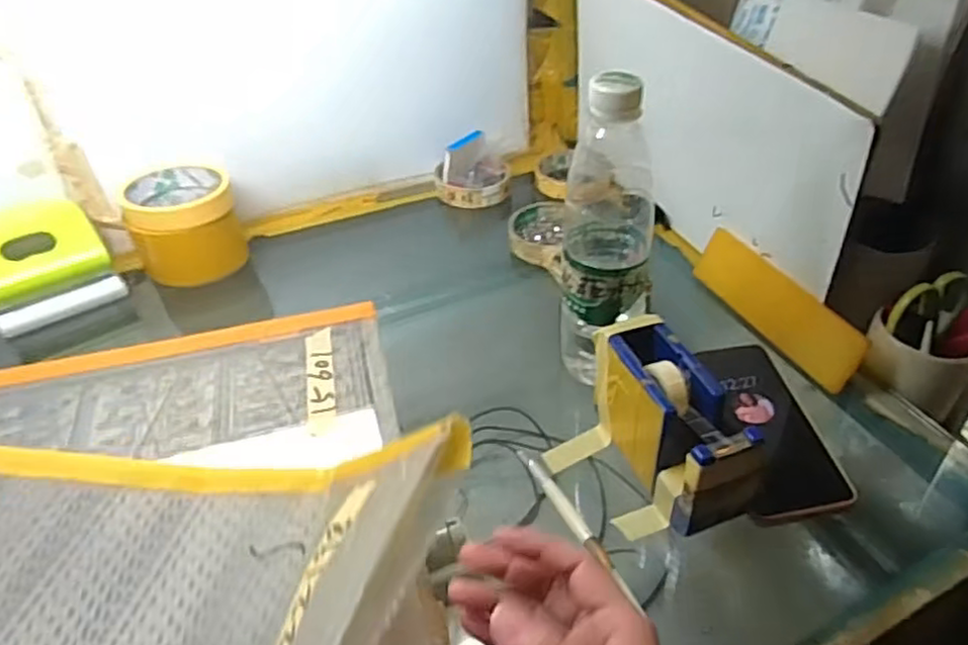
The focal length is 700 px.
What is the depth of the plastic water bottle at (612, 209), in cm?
48.5
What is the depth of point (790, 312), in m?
0.586
